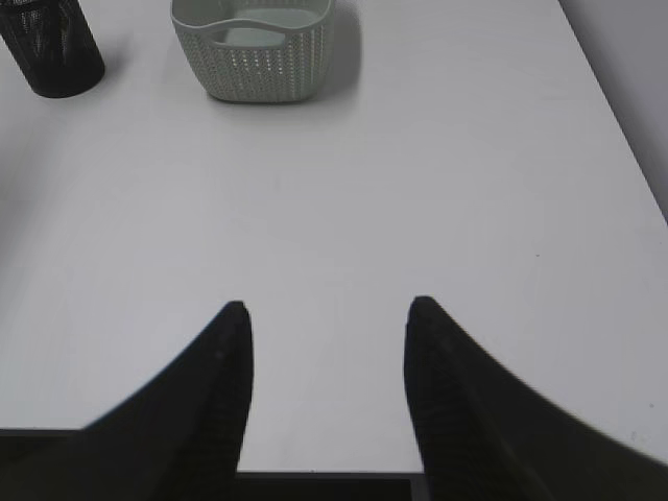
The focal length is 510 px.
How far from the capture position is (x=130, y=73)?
21.64 inches

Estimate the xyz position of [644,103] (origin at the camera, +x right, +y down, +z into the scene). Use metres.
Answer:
(0.282, -0.117, 0.474)

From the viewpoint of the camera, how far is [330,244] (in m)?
0.398

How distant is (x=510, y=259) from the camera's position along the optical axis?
0.385 m

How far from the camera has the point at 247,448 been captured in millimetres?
306

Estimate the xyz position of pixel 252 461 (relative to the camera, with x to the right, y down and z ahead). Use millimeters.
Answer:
(-49, 135, 301)

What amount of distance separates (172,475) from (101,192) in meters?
0.424

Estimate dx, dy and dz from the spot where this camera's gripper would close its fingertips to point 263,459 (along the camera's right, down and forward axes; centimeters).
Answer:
(-4.1, 10.8, 18.1)

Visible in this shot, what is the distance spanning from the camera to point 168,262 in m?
0.391

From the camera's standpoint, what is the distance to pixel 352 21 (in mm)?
600

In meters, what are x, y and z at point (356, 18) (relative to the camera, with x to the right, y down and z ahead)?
(0.023, -0.250, 0.605)

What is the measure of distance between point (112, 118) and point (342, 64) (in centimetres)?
24.1

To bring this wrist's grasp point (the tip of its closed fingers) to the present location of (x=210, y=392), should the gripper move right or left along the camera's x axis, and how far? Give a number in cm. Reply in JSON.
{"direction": "left", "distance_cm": 1.9}

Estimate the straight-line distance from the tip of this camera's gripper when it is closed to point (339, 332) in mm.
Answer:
233

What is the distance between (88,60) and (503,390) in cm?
56.3

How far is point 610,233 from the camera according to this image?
0.399 metres

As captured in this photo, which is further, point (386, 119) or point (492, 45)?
point (492, 45)

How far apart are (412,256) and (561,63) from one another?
0.984ft

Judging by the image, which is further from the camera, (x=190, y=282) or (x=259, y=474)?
(x=190, y=282)

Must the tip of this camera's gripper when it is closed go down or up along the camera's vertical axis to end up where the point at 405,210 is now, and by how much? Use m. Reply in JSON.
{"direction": "up", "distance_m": 0.043}

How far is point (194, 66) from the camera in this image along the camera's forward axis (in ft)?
1.593

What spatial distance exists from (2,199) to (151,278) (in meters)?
0.167

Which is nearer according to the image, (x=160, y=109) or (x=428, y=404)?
(x=428, y=404)

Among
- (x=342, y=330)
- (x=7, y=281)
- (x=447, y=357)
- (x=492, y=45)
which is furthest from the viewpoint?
(x=492, y=45)

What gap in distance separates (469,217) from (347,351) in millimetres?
152

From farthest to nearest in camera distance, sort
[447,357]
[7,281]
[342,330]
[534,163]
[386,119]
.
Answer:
[386,119], [534,163], [7,281], [342,330], [447,357]

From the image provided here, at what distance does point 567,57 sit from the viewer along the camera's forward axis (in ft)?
1.776
